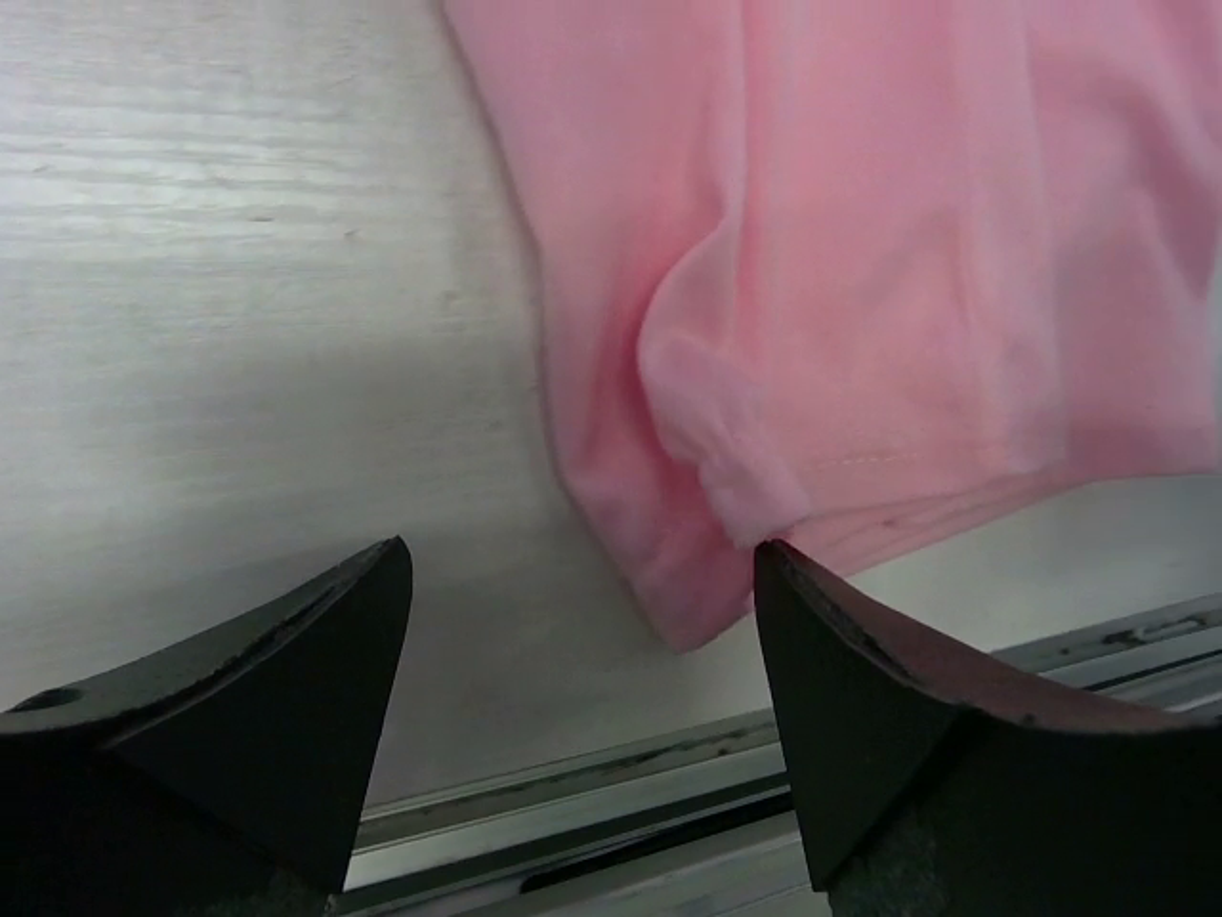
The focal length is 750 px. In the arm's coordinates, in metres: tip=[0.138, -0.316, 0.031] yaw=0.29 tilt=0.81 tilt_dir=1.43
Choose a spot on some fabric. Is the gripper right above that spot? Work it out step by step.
Fabric: at (875, 253)
Spot straight below the gripper: (555, 534)
Offset right in the picture ≈ 0.076 m
Offset up in the picture ≈ 0.063 m
Picture right, in the arm's axes = (cos(yaw), sin(yaw)) = (cos(0.29), sin(0.29)) = (0.958, 0.286)
Picture up, in the arm's axes = (-sin(yaw), cos(yaw)) = (-0.286, 0.958)
Move = offset right × picture right + offset up × picture up = 0.076 × (0.958, 0.286) + 0.063 × (-0.286, 0.958) = (0.055, 0.082) m
Target = tip + move = (0.138, -0.316) + (0.055, 0.082) = (0.193, -0.234) m
Length of the move = √(0.055² + 0.082²) = 0.099 m
Lined up (within 0.02 m)? 0.099 ≥ 0.02, so no
